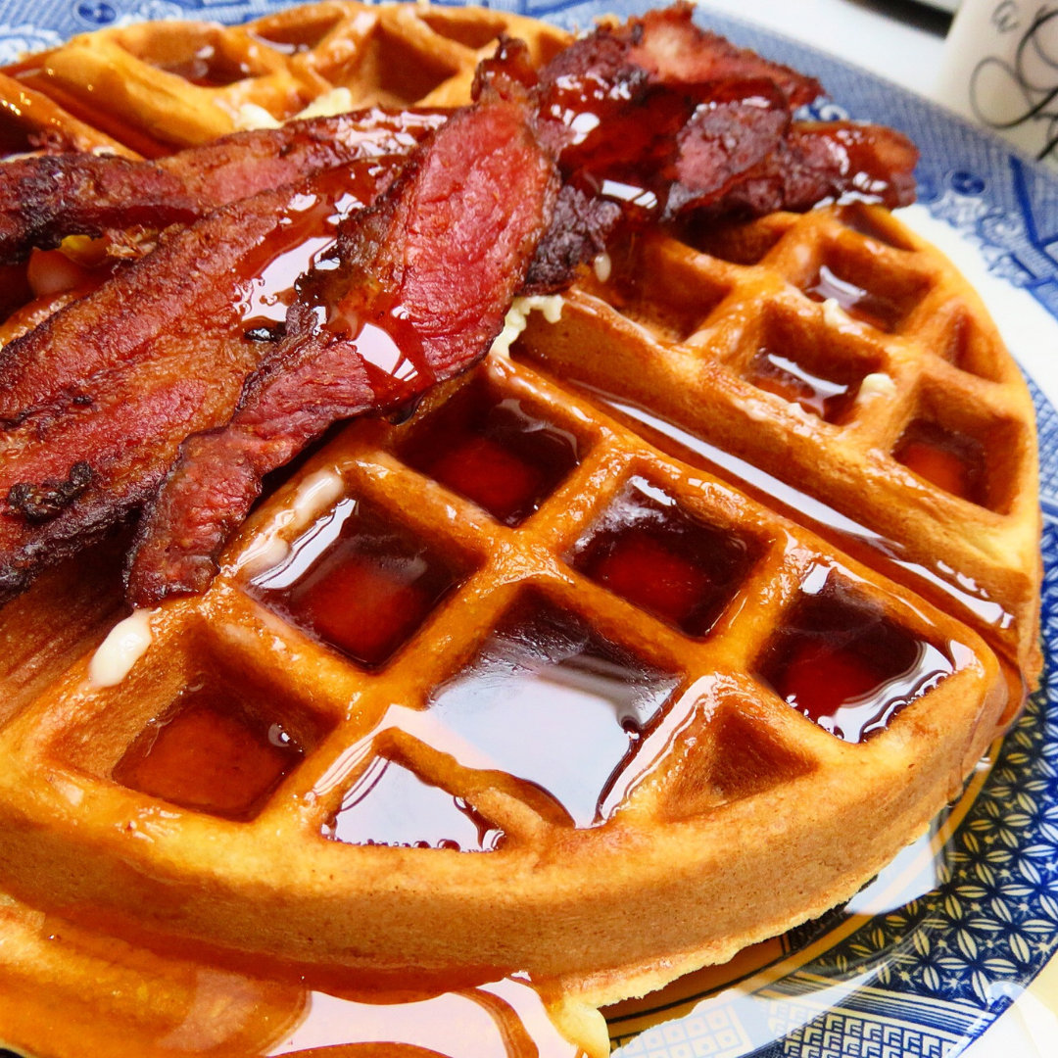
Quick one: depth of the bacon strip at pixel (368,333)? Give it in centimeters.

24.9

Hey, how wide's the bacon strip at pixel (368,333)? Give it in centimeters.

2.6

